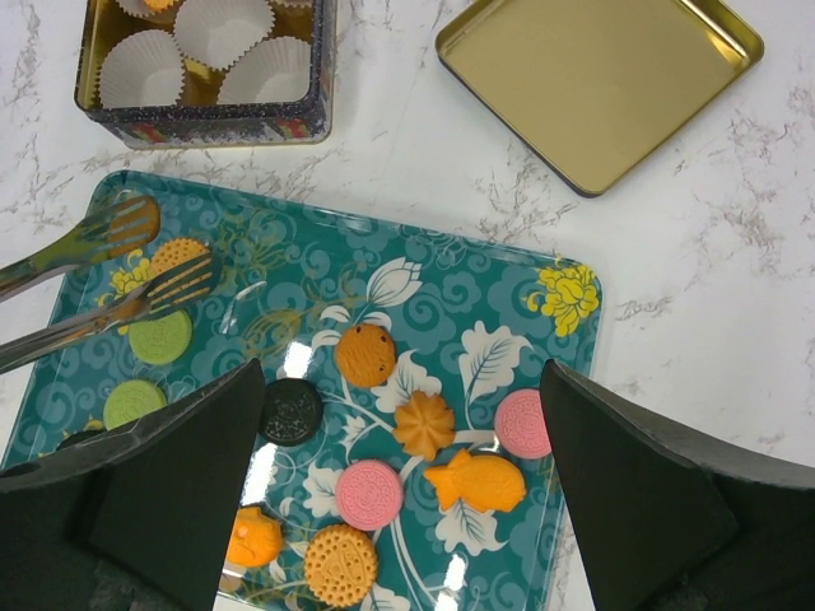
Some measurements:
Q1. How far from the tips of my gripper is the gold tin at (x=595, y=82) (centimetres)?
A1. The separation between the fingertips and the gold tin at (x=595, y=82) measures 32.1 cm.

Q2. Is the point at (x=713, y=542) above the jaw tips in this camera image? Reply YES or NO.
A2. NO.

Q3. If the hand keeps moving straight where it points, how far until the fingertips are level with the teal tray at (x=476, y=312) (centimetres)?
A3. To be level with the teal tray at (x=476, y=312), the gripper must still advance 13.9 cm.

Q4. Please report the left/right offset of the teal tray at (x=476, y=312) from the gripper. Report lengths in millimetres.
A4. For the fingers to line up with the teal tray at (x=476, y=312), the hand should shift 52 mm to the right.

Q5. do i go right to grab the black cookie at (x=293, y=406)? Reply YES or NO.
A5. NO

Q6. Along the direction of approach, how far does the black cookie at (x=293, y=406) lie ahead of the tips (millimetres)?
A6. The black cookie at (x=293, y=406) lies ahead of the gripper tips, along the gripper axis, by 83 mm.

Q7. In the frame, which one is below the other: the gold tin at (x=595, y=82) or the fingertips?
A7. The fingertips appear below the gold tin at (x=595, y=82) in the frame.

